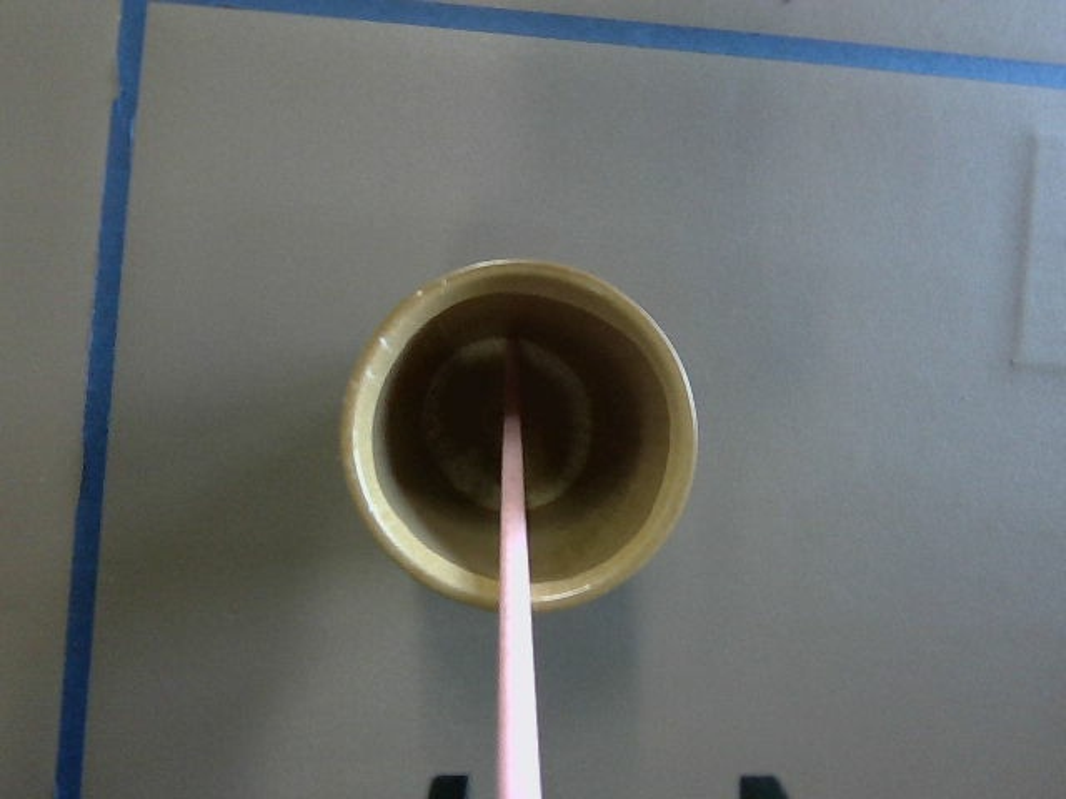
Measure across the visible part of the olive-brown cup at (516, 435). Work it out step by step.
True size ≈ 8.4 cm
Edge pixels: (342, 435), (697, 435)
Size in pixels = 697 - 342 = 355 px
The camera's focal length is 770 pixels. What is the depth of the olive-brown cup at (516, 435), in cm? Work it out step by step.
Distance from the camera = focal length * true size / size in pixels = 770 * 8.4 / 355 = 18.2 cm
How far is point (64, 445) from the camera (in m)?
0.298
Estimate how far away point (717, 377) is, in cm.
31.3
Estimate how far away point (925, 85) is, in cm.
31.9
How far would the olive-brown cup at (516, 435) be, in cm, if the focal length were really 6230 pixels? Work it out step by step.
Distance from the camera = focal length * true size / size in pixels = 6230 * 8.4 / 355 = 147.4 cm
